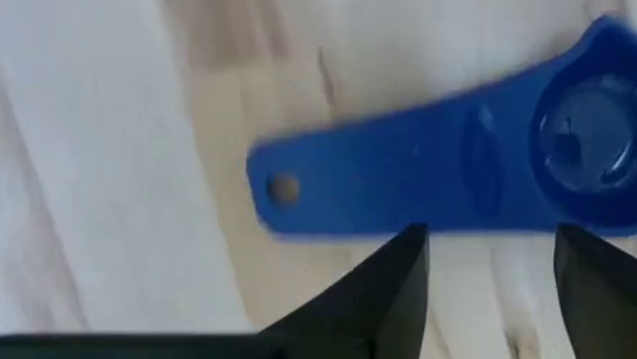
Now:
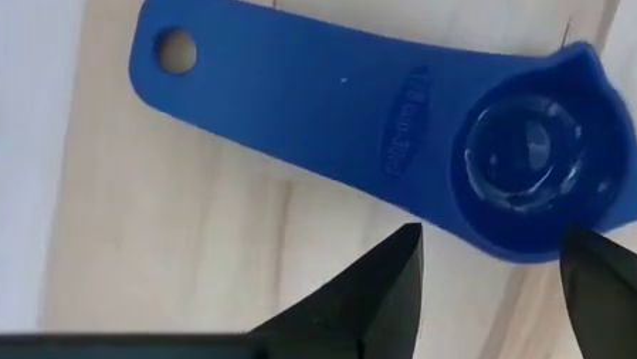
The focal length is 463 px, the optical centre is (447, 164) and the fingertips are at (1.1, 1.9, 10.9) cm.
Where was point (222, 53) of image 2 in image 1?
[315, 174]
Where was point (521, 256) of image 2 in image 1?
out of view
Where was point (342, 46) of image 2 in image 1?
[402, 126]
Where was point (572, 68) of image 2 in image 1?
[605, 42]
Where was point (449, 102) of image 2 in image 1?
[509, 126]
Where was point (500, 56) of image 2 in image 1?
[538, 66]
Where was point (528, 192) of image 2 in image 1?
[614, 168]
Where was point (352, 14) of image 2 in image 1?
[398, 95]
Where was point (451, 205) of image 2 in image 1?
[549, 209]
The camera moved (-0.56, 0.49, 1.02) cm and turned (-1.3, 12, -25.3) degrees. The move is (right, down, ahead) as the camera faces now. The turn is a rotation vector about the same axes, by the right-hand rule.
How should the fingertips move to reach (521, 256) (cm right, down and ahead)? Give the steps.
Same point in image 1: out of view, so can't triangulate
Estimated depth ≈ 12.9 cm
Right of the camera = (x − centre x) × depth ÷ focal length = (521 − 447) × 12.9 ÷ 463 = 2.1 cm
Down from the camera = (y − centre y) × depth ÷ focal length = (256 − 164) × 12.9 ÷ 463 = 2.6 cm
From the fingertips = (right, down, depth) − fingertips = (2.1, 2.6, 12.9) − (1.1, 1.9, 10.9) = (1.0, 0.7, 2.0) cm
Would the fingertips close on that exact spot? no
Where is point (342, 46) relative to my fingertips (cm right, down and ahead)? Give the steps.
Same point in image 1: (402, 126)
Lens distortion: small
With the camera's turn undone = (402, 126) rotated by (1.3, -12, 25.3) degrees = (328, 76)
Disparity in y = 76 − 46 = 30 px
Pixels from centre = 76 − 164 = -88 px
Depth = (focal length × move down − pixels from centre × move ahead) ÷ disparity = (463 × 0.49 − (-88) × 1.02) ÷ 30 = (226.87 − (-89.76)) ÷ 30 = 316.63 ÷ 30 = 10.6 cm
Right of the camera = (x − centre x) × depth ÷ focal length = (342 − 447) × 10.6 ÷ 463 = -2.4 cm
Down from the camera = (y − centre y) × depth ÷ focal length = (46 − 164) × 10.6 ÷ 463 = -2.7 cm
From the fingertips = (right, down, depth) − fingertips = (-2.4, -2.7, 10.6) − (1.1, 1.9, 10.9) = (-3.5, -4.6, -0.3) cm
Would the fingertips close on that exact spot? no
